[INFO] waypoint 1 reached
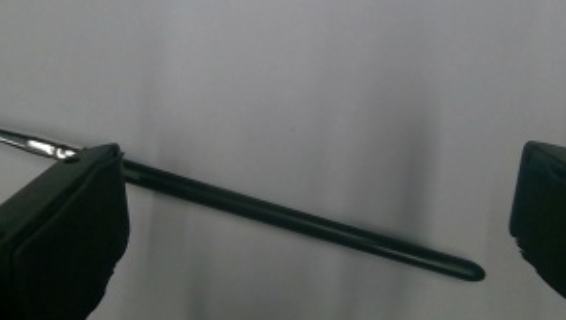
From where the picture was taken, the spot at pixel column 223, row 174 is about 11.7 cm away.
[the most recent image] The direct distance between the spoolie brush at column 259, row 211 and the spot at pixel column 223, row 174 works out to 1.4 cm.
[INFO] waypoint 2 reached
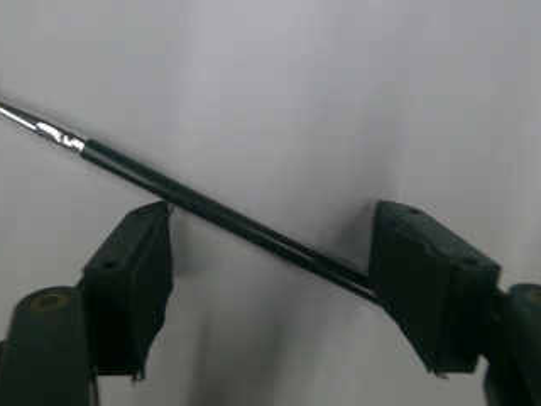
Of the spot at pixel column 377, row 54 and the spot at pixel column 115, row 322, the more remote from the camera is the spot at pixel column 377, row 54.
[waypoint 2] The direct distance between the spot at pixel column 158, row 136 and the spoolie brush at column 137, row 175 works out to 1.2 cm.
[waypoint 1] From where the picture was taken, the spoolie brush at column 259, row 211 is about 11.6 cm away.
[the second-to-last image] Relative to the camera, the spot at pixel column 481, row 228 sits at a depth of 12.3 cm.
